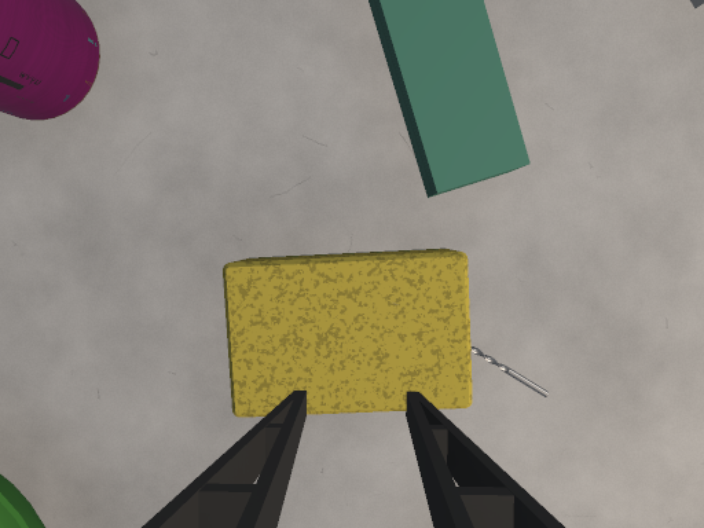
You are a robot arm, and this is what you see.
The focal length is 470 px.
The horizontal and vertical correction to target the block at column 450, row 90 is 1.6 inches to the right and 4.4 inches up.
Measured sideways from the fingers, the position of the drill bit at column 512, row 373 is 3.1 inches to the right.
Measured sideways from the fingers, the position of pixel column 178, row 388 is 3.7 inches to the left.
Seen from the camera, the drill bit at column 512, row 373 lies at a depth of 9.5 inches.
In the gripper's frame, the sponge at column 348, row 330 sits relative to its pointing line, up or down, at 0.3 inches up.
